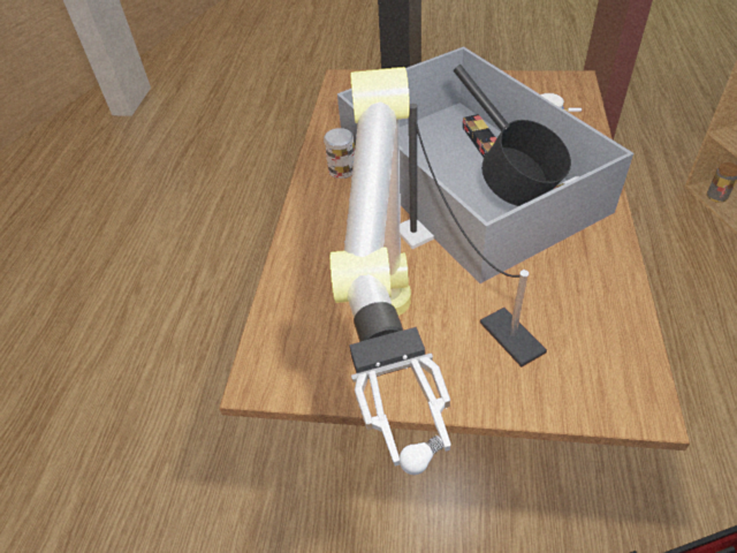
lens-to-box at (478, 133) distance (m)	1.62
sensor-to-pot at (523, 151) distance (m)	1.42
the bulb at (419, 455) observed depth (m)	0.65
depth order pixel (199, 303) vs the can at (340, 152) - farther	pixel (199, 303)
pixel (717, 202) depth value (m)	2.50
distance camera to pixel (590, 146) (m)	1.40
